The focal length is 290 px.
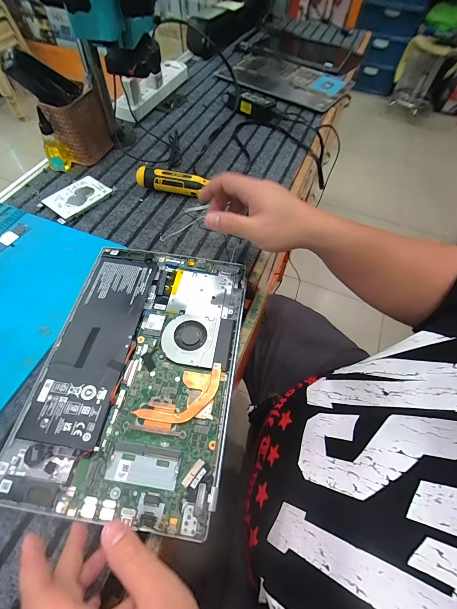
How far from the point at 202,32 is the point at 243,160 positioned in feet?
1.50

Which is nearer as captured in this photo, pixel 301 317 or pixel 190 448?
pixel 190 448

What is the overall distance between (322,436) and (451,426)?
0.14m

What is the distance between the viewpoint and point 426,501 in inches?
8.62

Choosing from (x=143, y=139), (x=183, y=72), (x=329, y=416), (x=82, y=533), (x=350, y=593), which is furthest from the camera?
(x=183, y=72)

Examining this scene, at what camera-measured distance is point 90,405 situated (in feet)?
1.05

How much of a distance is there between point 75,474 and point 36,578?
9.0 cm

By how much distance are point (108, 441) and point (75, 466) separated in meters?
0.04

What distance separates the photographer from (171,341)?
36.3 cm

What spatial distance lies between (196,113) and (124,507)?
0.75 m

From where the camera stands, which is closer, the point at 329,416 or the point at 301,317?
the point at 329,416

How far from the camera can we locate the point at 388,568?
0.689 feet

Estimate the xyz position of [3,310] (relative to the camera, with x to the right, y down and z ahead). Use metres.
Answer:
(-0.298, 0.008, 0.384)

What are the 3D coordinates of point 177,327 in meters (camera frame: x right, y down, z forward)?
(-0.065, 0.029, 0.373)

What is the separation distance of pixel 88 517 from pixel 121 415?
9.1 cm

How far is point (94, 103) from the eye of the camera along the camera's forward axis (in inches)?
20.36

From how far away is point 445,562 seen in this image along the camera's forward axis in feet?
0.62

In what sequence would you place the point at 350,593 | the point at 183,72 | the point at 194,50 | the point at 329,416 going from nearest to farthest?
the point at 350,593, the point at 329,416, the point at 183,72, the point at 194,50

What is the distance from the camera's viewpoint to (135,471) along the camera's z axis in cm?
29.3

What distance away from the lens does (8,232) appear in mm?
453

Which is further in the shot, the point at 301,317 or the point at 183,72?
the point at 183,72

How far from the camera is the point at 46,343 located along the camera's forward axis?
36.8 centimetres

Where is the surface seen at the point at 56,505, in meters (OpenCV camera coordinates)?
(-0.164, 0.191, 0.275)
